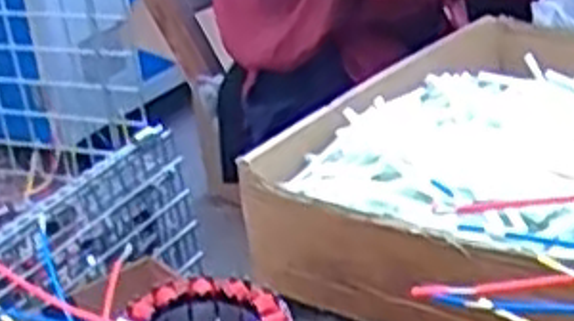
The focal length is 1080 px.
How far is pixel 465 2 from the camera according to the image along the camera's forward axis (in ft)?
3.128

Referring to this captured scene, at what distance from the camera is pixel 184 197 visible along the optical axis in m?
1.455

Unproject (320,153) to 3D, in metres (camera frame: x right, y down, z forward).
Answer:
(0.021, -0.004, 0.683)

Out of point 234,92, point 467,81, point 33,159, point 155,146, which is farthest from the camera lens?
point 33,159

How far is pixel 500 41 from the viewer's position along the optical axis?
0.818 m

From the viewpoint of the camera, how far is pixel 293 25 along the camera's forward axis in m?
1.112

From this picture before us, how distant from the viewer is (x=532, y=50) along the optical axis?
816 millimetres

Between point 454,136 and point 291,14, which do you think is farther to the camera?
point 291,14

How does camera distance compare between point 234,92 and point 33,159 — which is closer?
point 234,92

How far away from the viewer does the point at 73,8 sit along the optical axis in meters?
1.406

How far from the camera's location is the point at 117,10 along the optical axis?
4.725ft

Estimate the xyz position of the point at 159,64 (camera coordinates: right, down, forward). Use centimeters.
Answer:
(-23.3, -17.7, 200.7)

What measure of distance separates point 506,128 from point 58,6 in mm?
902

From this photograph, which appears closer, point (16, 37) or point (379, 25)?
point (379, 25)

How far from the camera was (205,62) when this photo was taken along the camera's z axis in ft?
4.252

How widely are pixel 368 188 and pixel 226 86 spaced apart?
0.583m

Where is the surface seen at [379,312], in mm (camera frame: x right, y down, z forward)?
(54, 88, 625)

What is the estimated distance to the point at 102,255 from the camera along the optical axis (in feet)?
4.605

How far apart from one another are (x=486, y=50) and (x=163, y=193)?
70.9cm

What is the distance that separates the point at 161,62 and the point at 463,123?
1.390m

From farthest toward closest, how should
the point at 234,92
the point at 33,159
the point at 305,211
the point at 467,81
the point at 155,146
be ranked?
the point at 33,159 > the point at 155,146 > the point at 234,92 > the point at 467,81 > the point at 305,211

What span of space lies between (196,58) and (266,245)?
0.655 m

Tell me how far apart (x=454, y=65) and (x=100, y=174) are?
2.243 ft
